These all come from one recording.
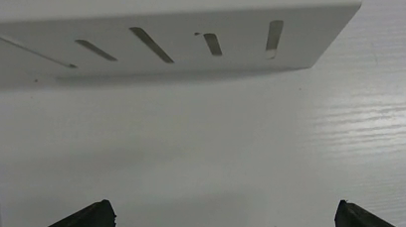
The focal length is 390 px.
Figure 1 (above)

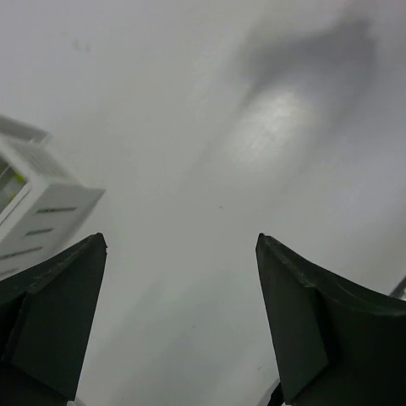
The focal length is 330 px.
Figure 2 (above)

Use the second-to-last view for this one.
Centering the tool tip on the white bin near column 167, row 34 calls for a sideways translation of 1 inch left.
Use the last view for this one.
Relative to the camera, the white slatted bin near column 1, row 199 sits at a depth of 15 inches.
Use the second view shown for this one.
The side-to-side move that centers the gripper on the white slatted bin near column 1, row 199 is 8 inches left.
